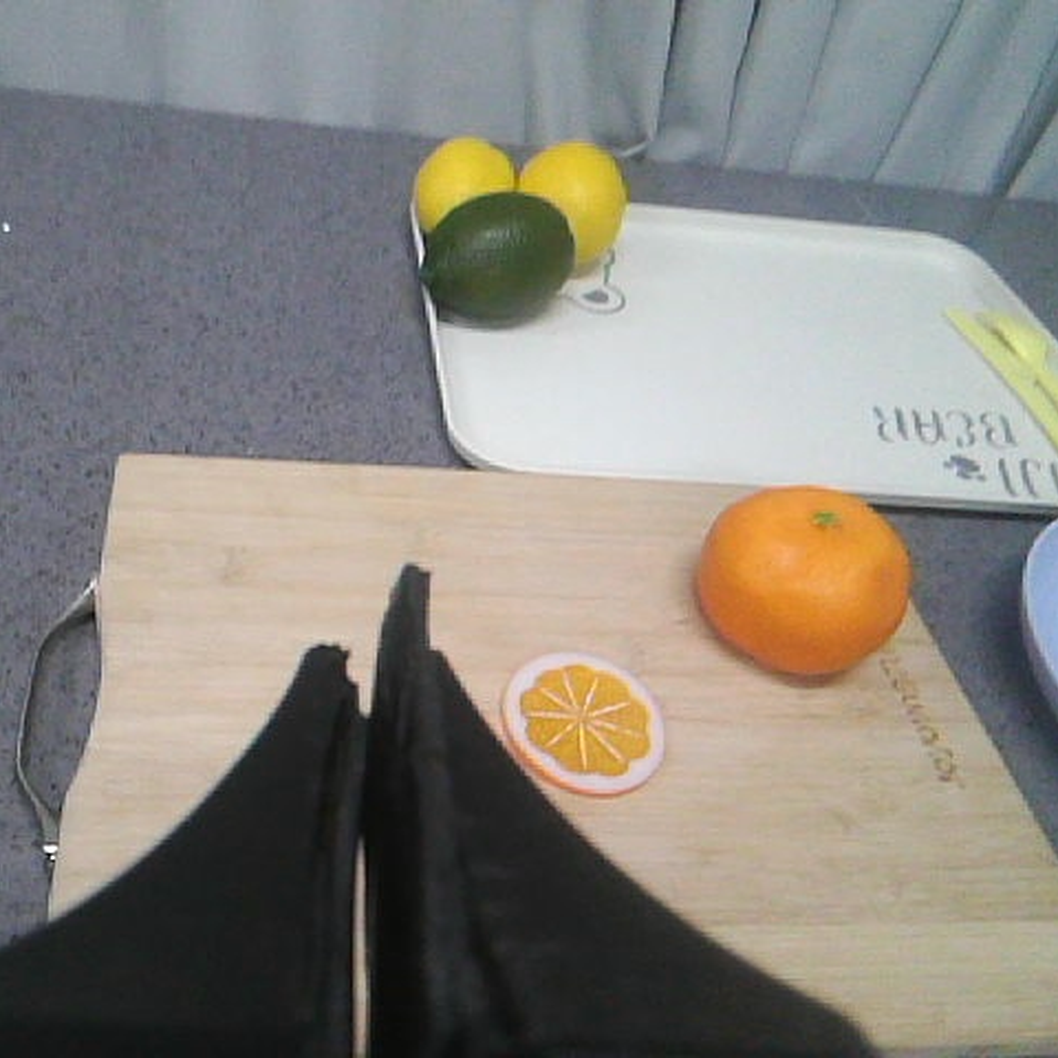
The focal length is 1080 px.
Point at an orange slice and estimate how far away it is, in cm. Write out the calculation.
Pixel: (583, 721)
Edges: (508, 685), (660, 761)
Span in the image = sqrt((660 - 508)**2 + (761 - 685)**2) = 170 px
Actual span ~ 5.7 cm
Distance = focal length * actual span / span in the image = 1080 * 5.7 / 170 = 36.2 cm
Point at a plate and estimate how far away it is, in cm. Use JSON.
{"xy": [1056, 563], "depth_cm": 47.7}
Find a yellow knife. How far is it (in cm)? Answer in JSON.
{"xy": [1008, 364], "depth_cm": 62.1}
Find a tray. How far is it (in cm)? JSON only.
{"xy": [732, 351], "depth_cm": 59.8}
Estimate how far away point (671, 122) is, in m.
0.76
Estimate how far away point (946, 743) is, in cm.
39.9
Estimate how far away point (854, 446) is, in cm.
54.8
